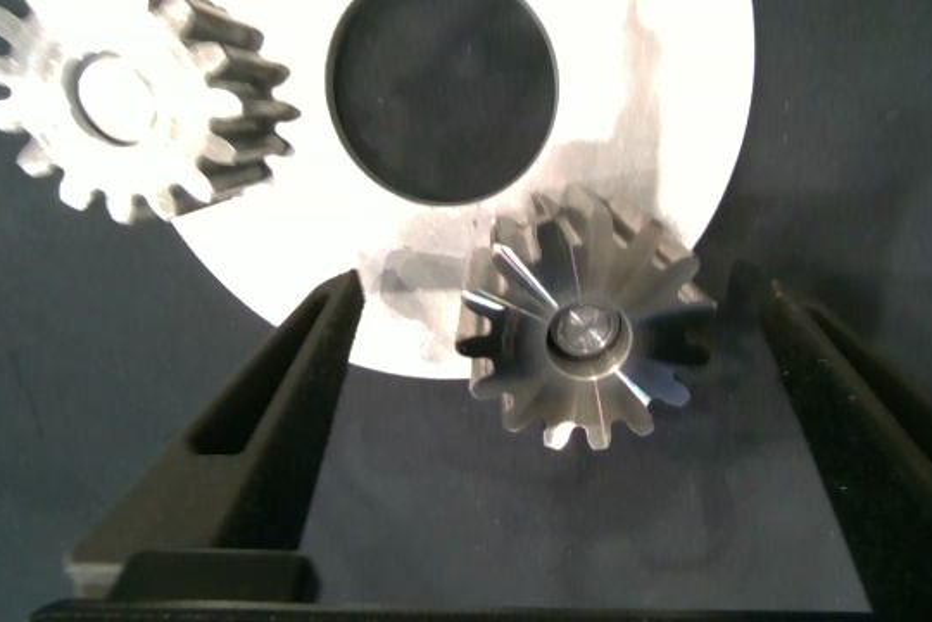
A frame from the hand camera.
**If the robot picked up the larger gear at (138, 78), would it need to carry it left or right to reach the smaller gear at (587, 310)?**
right

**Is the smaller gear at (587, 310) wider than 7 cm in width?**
no

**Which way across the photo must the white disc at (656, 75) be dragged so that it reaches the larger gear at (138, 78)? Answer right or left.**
left

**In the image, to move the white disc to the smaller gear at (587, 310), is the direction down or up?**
down

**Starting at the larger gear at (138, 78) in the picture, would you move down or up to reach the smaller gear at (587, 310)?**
down

